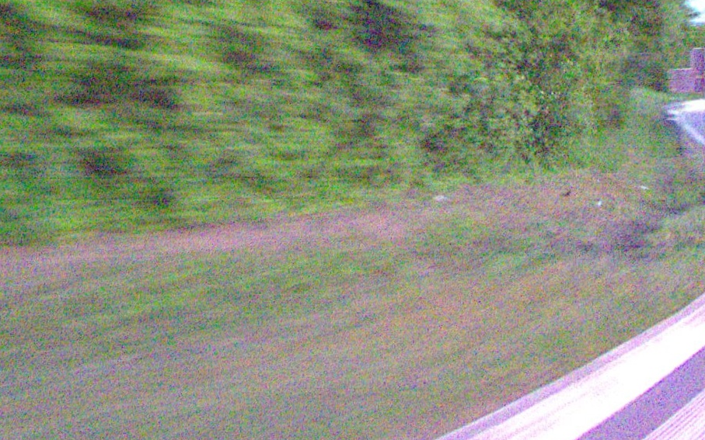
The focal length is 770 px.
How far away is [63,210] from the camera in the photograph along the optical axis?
6.69m

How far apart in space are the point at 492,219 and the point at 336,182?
2.26 metres

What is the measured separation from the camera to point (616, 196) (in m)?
15.1

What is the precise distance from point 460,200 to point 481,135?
2314mm

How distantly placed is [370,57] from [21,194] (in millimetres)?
4924

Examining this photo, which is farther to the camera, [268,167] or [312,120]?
[312,120]

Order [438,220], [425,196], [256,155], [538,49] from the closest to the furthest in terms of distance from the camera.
[256,155], [438,220], [425,196], [538,49]

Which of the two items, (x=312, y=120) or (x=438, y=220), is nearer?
(x=312, y=120)

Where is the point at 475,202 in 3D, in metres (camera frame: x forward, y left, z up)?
(11.43, -1.76, 0.25)

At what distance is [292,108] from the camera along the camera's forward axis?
8775 millimetres

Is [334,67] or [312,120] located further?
[334,67]

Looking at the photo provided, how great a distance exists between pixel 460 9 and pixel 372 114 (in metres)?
1.73

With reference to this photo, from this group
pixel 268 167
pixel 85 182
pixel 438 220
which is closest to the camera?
pixel 85 182

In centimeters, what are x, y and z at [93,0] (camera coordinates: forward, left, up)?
(722, 254, 206)

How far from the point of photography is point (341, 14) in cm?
1008

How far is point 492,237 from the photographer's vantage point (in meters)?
9.96

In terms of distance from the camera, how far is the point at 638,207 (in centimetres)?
1471

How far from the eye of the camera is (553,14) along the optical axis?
52.1 feet

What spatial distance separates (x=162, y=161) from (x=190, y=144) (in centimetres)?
34

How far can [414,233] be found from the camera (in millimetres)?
9291

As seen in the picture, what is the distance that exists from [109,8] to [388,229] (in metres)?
4.06

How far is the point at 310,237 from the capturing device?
8424 millimetres

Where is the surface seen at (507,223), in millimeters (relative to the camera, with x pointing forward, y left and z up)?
(10669, -2062, -34)
